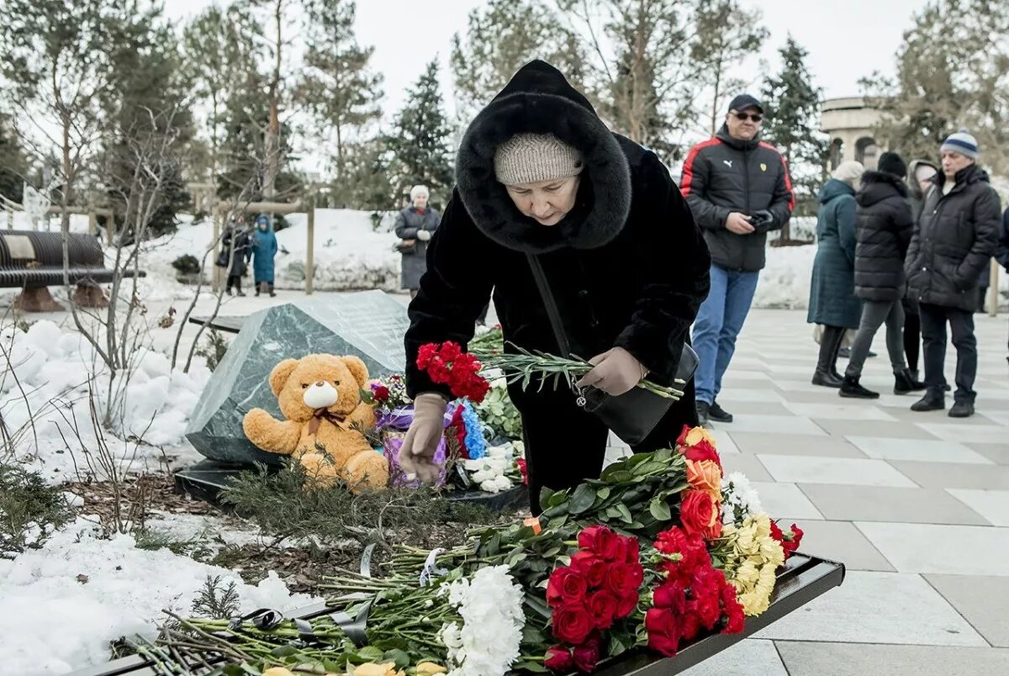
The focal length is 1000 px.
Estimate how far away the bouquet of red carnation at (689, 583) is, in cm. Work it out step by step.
Endpoints: (672, 527), (672, 656)
Real size ≈ 28.1 cm
Size in pixels = 656 - 527 = 129 px
Depth = focal length * real size / size in pixels = 1000 * 28.1 / 129 = 217.8 cm
